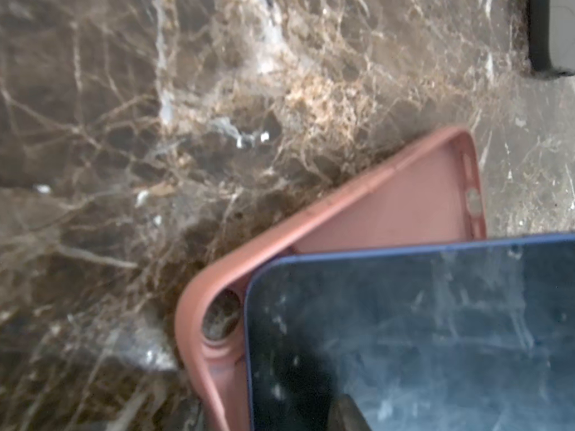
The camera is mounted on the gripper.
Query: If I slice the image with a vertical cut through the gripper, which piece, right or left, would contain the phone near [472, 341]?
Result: right
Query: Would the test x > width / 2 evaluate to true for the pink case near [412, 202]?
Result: yes
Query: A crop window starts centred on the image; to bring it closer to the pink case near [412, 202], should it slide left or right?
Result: right
